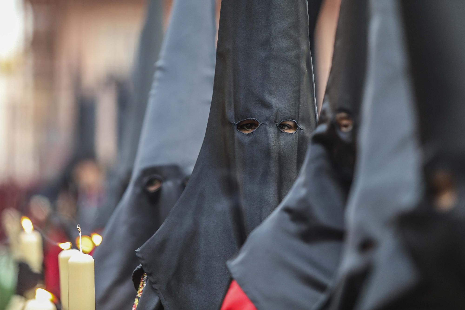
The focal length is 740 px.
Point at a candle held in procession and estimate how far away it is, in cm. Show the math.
Pixel: (30, 245)
Opposite edges: (24, 216), (36, 271)
Size in the image = √((36 - 24)² + (271 - 216)²) = 56 px
Actual size ≈ 9.5 cm
Depth = focal length × actual size / size in the image = 740 × 9.5 / 56 = 125.5 cm
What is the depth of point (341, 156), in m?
0.848
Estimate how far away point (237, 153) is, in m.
1.048
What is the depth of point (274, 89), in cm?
105.7
